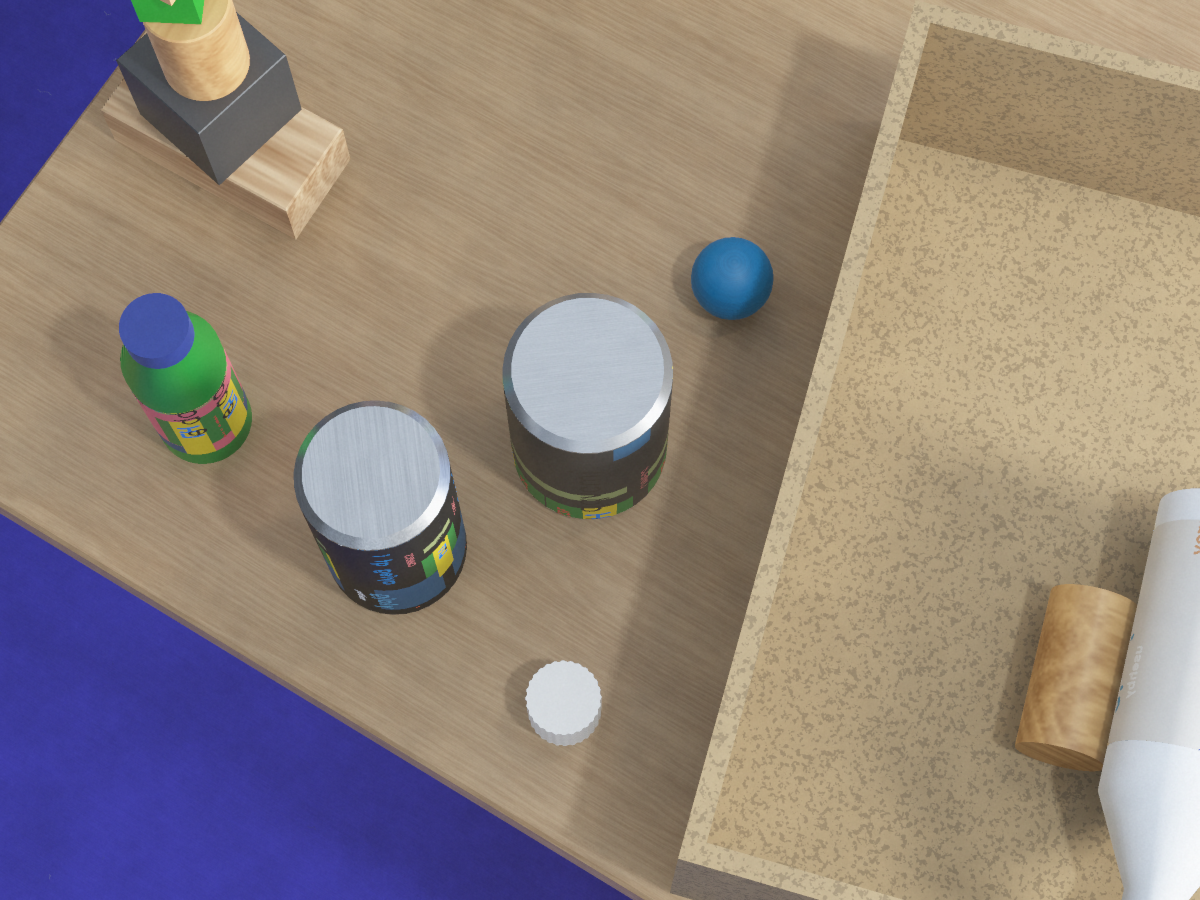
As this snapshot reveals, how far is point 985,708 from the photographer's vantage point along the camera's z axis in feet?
3.254

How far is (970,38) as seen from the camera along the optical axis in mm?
973

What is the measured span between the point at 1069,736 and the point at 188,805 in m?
0.985

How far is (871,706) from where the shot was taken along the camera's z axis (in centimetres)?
99.2

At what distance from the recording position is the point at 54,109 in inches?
76.74

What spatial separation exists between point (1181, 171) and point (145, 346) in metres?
0.493

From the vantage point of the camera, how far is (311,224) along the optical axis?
1.071 meters

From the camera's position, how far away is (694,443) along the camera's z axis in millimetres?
1035

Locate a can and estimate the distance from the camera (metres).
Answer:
[588,404], 0.925 metres

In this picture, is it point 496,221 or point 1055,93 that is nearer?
point 1055,93

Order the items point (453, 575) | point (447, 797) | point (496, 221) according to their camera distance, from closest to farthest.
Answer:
point (453, 575), point (496, 221), point (447, 797)

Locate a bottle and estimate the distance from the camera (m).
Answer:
(183, 379), 0.941 m

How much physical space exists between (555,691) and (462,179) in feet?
0.891

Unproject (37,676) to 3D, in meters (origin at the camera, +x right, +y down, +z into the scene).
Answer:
(-0.467, 0.188, 1.788)

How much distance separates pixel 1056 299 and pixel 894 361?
0.285ft

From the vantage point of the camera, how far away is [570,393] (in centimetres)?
92.6

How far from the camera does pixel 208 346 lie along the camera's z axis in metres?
0.948

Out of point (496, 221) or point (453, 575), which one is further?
point (496, 221)

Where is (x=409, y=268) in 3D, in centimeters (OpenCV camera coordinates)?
(-9.4, -9.0, 106.4)
